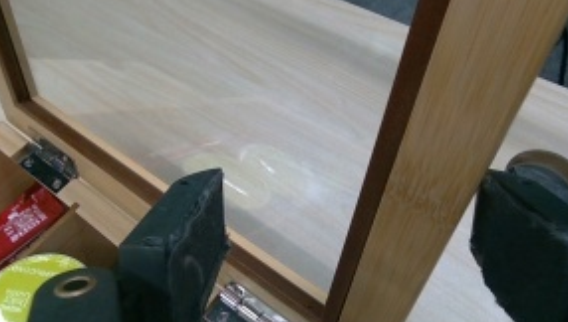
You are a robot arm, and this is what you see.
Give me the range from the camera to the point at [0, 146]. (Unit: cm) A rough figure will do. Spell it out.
twenty-three centimetres

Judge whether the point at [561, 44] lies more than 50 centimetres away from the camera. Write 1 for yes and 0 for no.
1

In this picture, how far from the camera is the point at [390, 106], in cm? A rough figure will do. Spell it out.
nine centimetres

